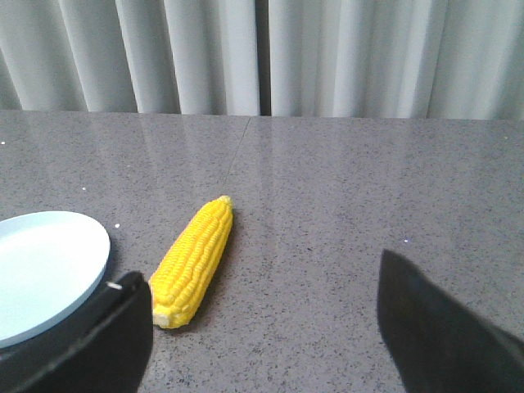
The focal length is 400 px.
Q1. If the image centre were the origin and the x-axis pointed left, would the plate near [53, 251]'s x value be positive or negative?
a. negative
b. positive
A1. b

Q2. If this photo were rotated 90 degrees clockwise, would the plate near [53, 251] end up nearer the top or bottom?
a. top
b. bottom
A2. a

